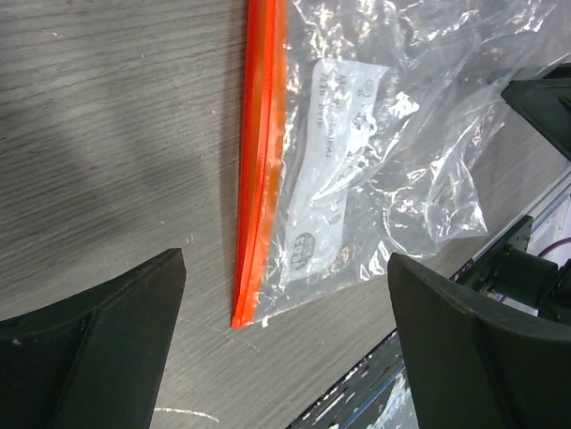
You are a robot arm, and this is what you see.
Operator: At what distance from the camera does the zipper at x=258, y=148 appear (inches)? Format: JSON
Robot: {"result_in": 7}
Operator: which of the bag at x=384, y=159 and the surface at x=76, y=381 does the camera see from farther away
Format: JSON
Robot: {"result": "bag at x=384, y=159"}
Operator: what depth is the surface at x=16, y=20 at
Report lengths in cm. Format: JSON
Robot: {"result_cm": 12}
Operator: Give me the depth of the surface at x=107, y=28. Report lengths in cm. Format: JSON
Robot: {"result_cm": 13}
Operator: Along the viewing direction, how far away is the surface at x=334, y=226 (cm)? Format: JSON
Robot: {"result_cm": 25}
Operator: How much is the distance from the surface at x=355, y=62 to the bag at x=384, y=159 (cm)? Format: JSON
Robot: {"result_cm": 7}
